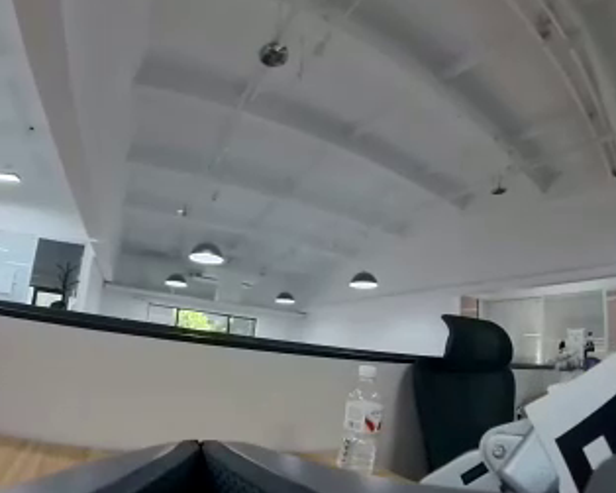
What's the distance to the point at (308, 425) from the camera position, in meters?
Answer: 0.64 m.
Using depth, how far is the point at (387, 442) from the point at (297, 275), in meters?
Answer: 5.71 m.
Give me the direct distance from the point at (371, 266) to the point at (234, 158). (in meters)
Answer: 3.61 m.
I want to know how far the point at (256, 222) is from the point at (308, 425). (in meters)
Answer: 5.14 m.
Depth estimate for the point at (365, 199), please. (in meters)
Answer: 5.15 m.
Check whether the distance from the camera to the point at (371, 266) exceeds 2.7 m. Yes or no?
Answer: Yes.
distance from camera to the point at (297, 275), in meters?
Answer: 6.45 m.
Who's closer to the camera, the point at (387, 442) or the point at (234, 158)?
Answer: The point at (387, 442).
